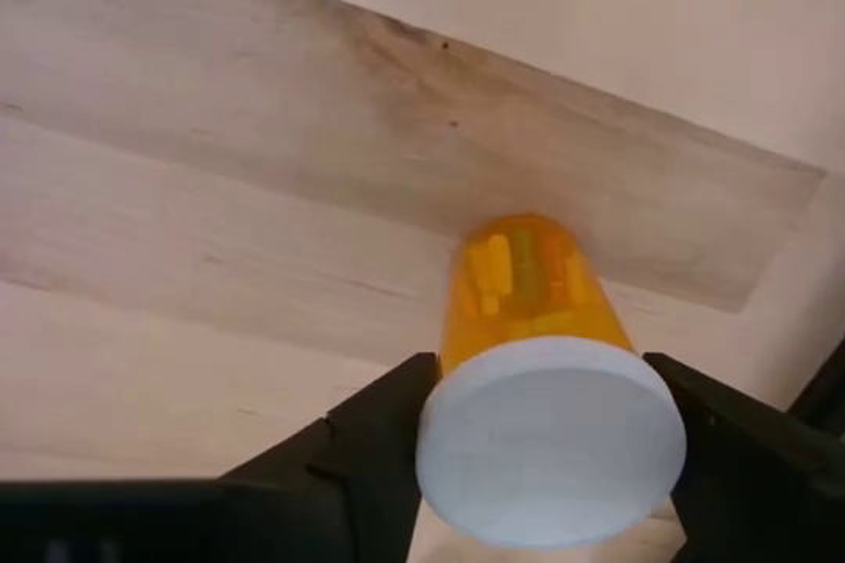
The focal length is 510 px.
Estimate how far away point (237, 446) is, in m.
0.170
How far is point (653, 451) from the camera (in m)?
0.082
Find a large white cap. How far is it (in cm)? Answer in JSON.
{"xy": [551, 438], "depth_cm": 7.9}
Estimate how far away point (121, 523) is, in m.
0.035
